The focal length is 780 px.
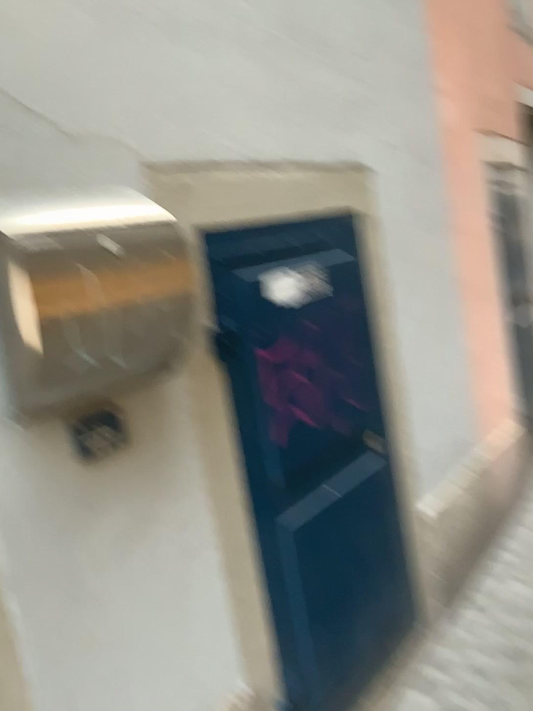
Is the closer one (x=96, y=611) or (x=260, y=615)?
(x=96, y=611)

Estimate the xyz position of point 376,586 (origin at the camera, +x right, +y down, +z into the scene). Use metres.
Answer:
(0.30, 0.62, 2.10)

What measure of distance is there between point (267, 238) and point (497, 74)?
205 cm

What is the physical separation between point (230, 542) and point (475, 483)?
139cm

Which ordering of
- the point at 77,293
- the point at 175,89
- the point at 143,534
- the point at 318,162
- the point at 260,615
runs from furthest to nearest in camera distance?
the point at 318,162 → the point at 260,615 → the point at 175,89 → the point at 143,534 → the point at 77,293

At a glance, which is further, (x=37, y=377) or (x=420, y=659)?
(x=420, y=659)

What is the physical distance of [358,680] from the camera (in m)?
1.99

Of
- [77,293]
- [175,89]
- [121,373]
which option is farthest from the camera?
[175,89]

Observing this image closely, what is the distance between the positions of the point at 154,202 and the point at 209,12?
48 centimetres

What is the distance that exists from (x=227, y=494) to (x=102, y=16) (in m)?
0.94

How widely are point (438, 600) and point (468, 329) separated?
95 cm

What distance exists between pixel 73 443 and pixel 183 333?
0.30 meters

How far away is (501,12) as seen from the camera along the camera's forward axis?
11.4ft

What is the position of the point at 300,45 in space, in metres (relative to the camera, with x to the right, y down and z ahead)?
(0.08, -0.77, 1.97)

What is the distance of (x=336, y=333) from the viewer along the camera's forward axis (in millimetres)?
2005

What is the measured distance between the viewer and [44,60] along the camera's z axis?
1299 millimetres

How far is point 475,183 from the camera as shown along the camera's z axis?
2933 mm

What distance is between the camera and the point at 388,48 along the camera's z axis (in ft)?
7.83

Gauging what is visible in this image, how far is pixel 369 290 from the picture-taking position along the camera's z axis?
2.18 meters

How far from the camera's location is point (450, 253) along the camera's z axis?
270 centimetres

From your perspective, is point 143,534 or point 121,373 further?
point 143,534

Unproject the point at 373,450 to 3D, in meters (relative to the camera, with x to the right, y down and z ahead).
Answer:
(0.29, 0.26, 2.13)

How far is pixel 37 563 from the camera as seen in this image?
3.99 feet
